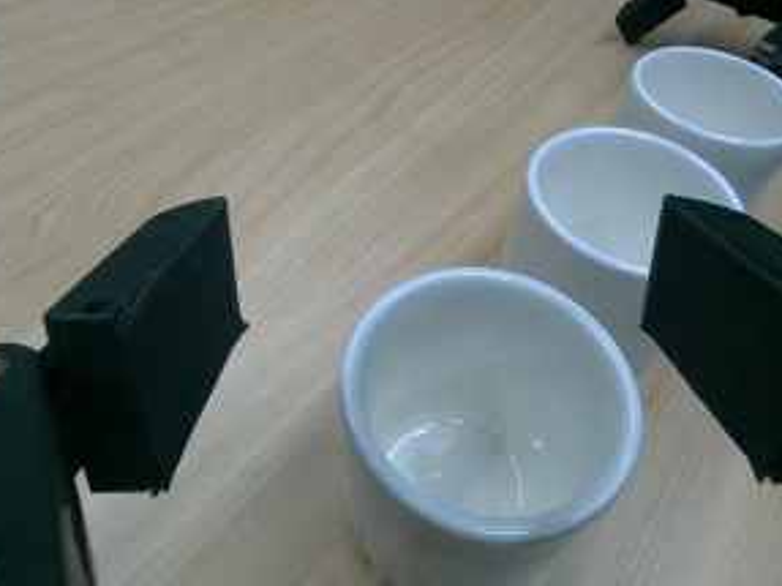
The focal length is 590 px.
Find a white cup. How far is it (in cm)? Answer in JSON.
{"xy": [491, 402], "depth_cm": 17.5}
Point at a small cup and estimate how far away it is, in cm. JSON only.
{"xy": [603, 173], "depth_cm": 19.2}
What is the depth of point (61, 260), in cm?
22.4
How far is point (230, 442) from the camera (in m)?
0.183
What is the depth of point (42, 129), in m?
0.273
